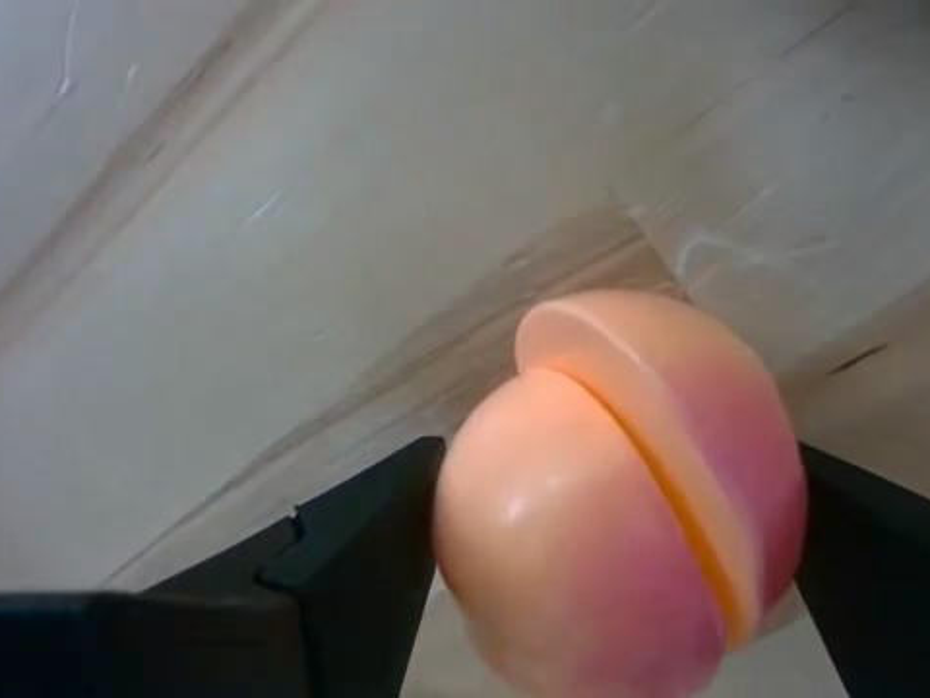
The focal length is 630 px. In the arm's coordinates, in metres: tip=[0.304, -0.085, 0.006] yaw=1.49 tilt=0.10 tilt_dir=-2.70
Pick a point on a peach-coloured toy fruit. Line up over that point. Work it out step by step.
Peach-coloured toy fruit: at (615, 487)
Going straight down, the gripper lands at: (609, 464)
Gap right in the image: about 0.000 m
Gap up in the image: about 0.010 m (measured in the arm's xy plane; from this camera angle, the point appears below the landing spot)
Image right, in the arm's axes = (cos(yaw), sin(yaw)) = (cos(1.49), sin(1.49)) = (0.081, 0.997)
Image up, in the arm's axes = (-sin(yaw), cos(yaw)) = (-0.997, 0.081)
Move = gap right * image right + gap up * image up = 0.000 * (0.081, 0.997) + 0.010 * (-0.997, 0.081) = (-0.010, 0.001) m
Target = tip + move = (0.304, -0.085) + (-0.010, 0.001) = (0.294, -0.084) m
Length of the move = sqrt((-0.010)^2 + 0.001^2) = 0.010 m
Lined up before the move (within 0.02 m)? 0.010 < 0.02, so yes
